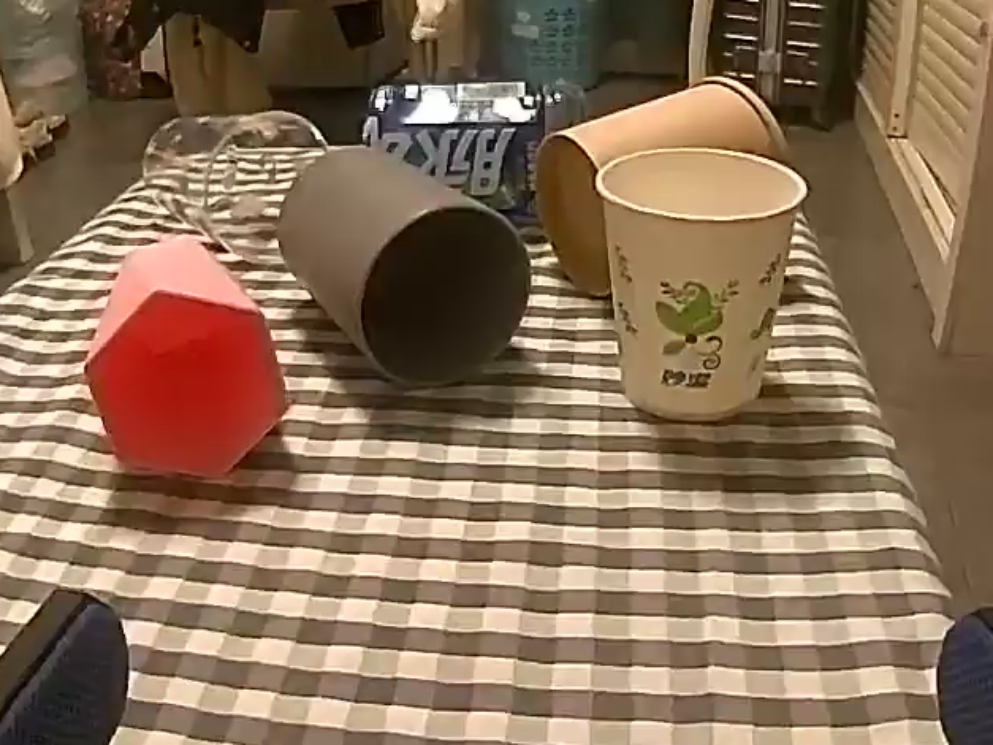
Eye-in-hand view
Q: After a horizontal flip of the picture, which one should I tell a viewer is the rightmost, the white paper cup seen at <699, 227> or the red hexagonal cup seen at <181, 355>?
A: the red hexagonal cup
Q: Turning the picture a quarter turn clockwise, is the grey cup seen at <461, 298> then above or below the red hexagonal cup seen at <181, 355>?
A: below
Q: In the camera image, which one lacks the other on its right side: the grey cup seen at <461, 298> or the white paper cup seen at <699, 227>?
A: the white paper cup
